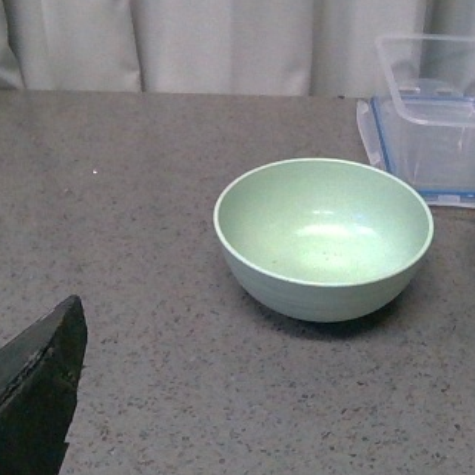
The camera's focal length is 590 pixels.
The remaining forward travel before the fingers are even with the pale mint-green round plastic bowl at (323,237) is 11 inches.
From the hand's current position, the pale mint-green round plastic bowl is to the right.
